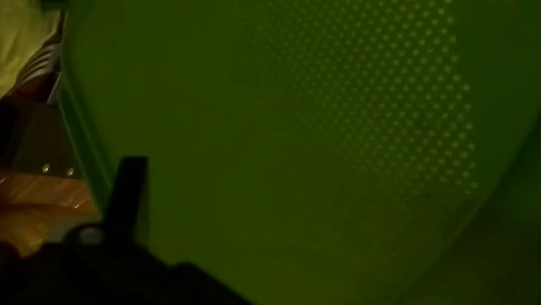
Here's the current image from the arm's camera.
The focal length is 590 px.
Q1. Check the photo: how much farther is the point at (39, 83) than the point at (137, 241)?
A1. 9.2 inches

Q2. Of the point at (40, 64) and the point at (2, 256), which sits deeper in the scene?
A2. the point at (40, 64)

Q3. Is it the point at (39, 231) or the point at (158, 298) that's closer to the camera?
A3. the point at (158, 298)

